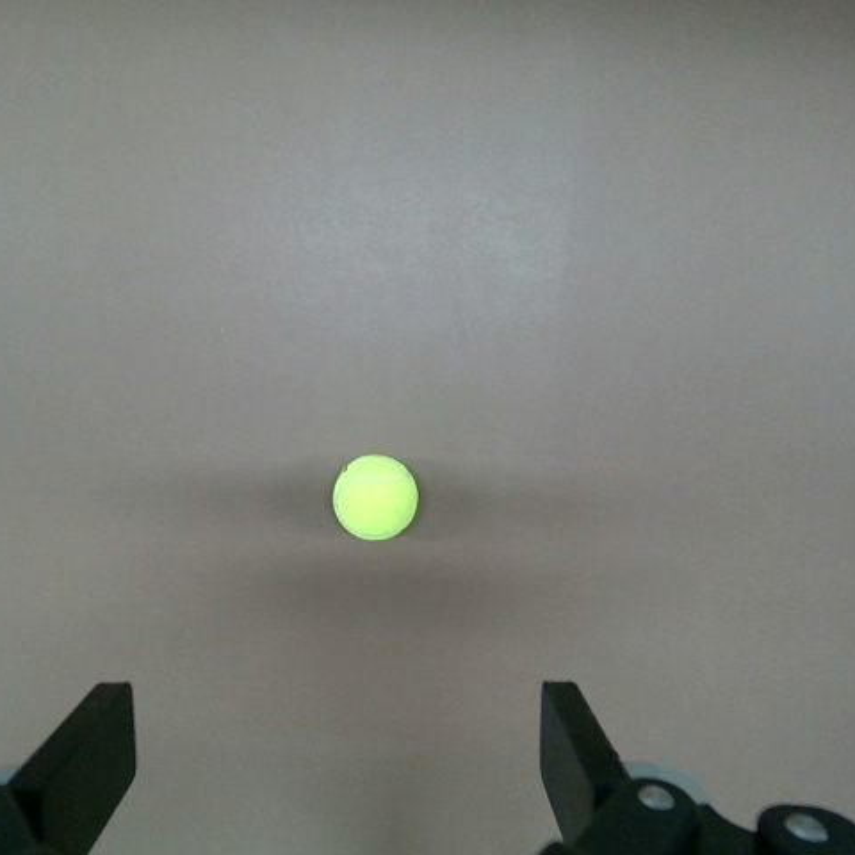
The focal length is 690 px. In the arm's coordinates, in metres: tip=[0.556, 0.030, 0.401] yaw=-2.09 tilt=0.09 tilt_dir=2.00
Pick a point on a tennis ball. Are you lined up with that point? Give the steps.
Tennis ball: pixel (374, 488)
Spot straight below the gripper: (396, 432)
Offset right in the image ~ -0.011 m
Offset up in the image ~ -0.020 m
Image right, in the arm's axes = (cos(yaw), sin(yaw)) = (cos(-2.09), sin(-2.09)) = (-0.496, -0.868)
Image up, in the arm's axes = (-sin(yaw), cos(yaw)) = (0.868, -0.496)
Move = offset right * image right + offset up * image up = -0.011 * (-0.496, -0.868) + (-0.020) * (0.868, -0.496) = (-0.012, 0.019) m
New position = tip + move = (0.556, 0.030) + (-0.012, 0.019) = (0.544, 0.049) m
Length of the move = sqrt((-0.012)**2 + 0.019**2) = 0.022 m
Lined up (within 0.02 m)? 0.022 >= 0.02, so no
